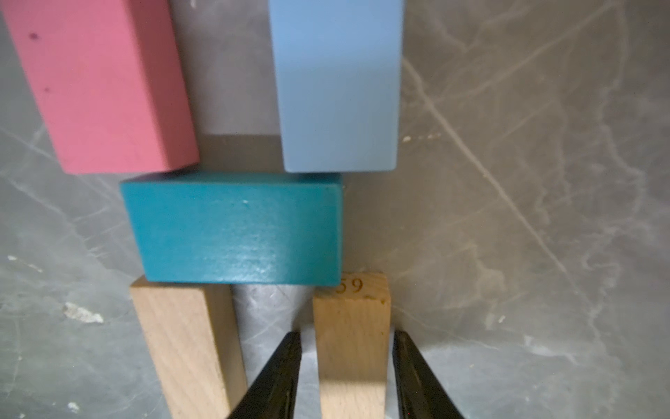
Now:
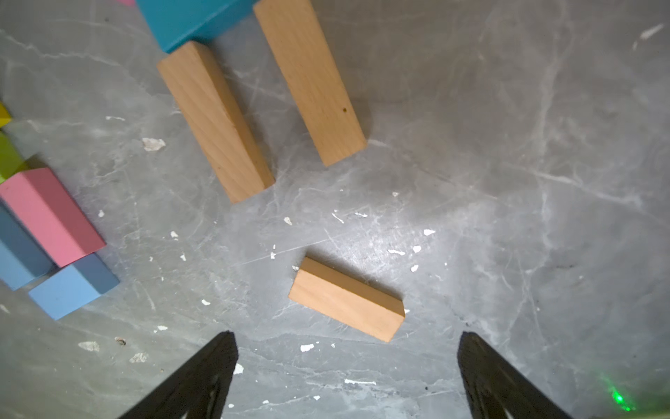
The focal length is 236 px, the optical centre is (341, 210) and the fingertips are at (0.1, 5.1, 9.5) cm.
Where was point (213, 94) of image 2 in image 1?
[209, 350]
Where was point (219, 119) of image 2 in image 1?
[205, 374]
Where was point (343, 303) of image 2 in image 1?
out of view
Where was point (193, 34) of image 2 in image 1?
[208, 282]
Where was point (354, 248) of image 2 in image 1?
out of view
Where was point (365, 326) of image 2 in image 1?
out of view
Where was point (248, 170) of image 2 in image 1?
out of view
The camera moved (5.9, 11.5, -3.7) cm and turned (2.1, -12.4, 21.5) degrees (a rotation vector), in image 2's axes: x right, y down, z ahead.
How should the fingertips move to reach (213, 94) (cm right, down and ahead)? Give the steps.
In image 1: (209, 350)
Lens distortion: small
With the camera's turn undone = (209, 350) rotated by (-2.1, 12.4, -21.5) degrees = (323, 380)
Disparity in y = 380 - 94 = 286 px
Pixels from centre = 380 - 210 = 170 px
Depth = (focal length * move down - pixels from centre * move ahead) / disparity = (236 * 11.5 - 170 * (-3.7)) / 286 = (2714 - (-629)) / 286 = 3343 / 286 = 11.7 cm
Right of the camera ~ -6.4 cm
Down from the camera ~ -5.4 cm
Offset = (right, down, depth) - fingertips = (-6.4, -5.4, 11.7) - (0.1, 5.1, 9.5) = (-6.5, -10.5, 2.2) cm
Between the fingers? no
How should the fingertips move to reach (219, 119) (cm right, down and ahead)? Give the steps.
In image 1: (205, 374)
Lens distortion: small
With the camera's turn undone = (205, 374) rotated by (-2.1, 12.4, -21.5) degrees = (328, 404)
Disparity in y = 404 - 119 = 285 px
Pixels from centre = 404 - 210 = 194 px
Depth = (focal length * move down - pixels from centre * move ahead) / disparity = (236 * 11.5 - 194 * (-3.7)) / 285 = (2714 - (-717.8)) / 285 = 3431.8 / 285 = 12.0 cm
Right of the camera ~ -6.3 cm
Down from the camera ~ -4.3 cm
Offset = (right, down, depth) - fingertips = (-6.3, -4.3, 12.0) - (0.1, 5.1, 9.5) = (-6.4, -9.4, 2.5) cm
Between the fingers? no
